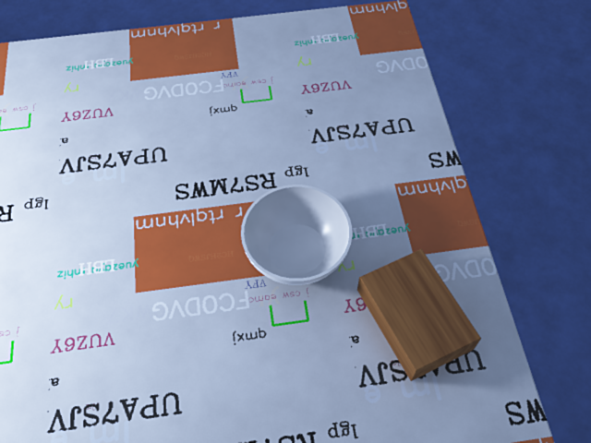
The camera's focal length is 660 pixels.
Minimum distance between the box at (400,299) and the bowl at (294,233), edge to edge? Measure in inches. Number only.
1
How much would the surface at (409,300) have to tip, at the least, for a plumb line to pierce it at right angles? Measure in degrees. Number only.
0
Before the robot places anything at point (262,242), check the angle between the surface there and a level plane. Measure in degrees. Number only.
42
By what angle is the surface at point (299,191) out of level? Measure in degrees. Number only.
77
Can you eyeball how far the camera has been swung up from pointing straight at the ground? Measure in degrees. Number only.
30
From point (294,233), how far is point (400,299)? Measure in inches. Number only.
6
